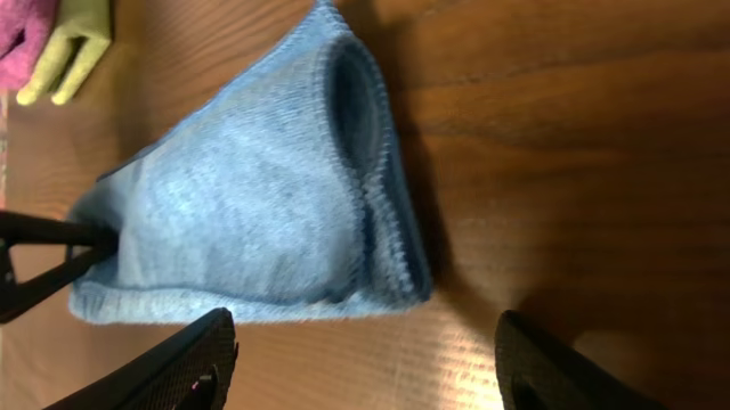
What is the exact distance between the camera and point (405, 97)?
0.121m

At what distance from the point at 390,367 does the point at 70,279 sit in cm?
23.4

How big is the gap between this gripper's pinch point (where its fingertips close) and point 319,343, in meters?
0.056

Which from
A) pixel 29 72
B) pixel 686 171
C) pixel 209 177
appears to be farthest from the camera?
pixel 29 72

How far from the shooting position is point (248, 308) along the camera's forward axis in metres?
0.153

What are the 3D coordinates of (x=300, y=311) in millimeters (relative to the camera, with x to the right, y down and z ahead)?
(-22, 39, 132)

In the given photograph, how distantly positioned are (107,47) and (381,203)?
340 millimetres

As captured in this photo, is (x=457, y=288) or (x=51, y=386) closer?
(x=457, y=288)

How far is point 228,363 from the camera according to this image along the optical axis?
0.094 meters

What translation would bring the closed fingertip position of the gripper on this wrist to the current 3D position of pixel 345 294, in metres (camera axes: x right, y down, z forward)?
(-0.005, -0.006, 0.021)

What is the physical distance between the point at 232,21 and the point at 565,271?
7.49 inches

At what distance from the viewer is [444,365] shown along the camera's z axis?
11.0cm

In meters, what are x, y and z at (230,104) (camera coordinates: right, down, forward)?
(-0.051, -0.039, 0.144)

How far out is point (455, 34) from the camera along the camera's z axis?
11.0 centimetres

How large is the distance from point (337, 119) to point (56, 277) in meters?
0.233

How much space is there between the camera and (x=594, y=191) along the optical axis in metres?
0.086

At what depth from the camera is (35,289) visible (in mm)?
223

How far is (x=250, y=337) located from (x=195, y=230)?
5.8 centimetres

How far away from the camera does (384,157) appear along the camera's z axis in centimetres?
11.2

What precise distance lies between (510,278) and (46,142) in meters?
0.592

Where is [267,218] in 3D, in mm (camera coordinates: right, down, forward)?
(-36, 6, 143)

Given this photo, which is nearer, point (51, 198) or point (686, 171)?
point (686, 171)

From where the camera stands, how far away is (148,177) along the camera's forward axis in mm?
198

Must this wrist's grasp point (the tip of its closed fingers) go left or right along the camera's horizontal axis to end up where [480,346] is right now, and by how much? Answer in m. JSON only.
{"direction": "right", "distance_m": 0.034}

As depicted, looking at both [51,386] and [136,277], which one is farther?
[51,386]

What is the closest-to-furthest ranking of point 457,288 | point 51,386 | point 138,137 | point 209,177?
point 457,288
point 209,177
point 138,137
point 51,386

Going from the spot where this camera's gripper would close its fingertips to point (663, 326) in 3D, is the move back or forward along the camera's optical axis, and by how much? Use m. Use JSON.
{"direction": "back", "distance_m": 0.017}
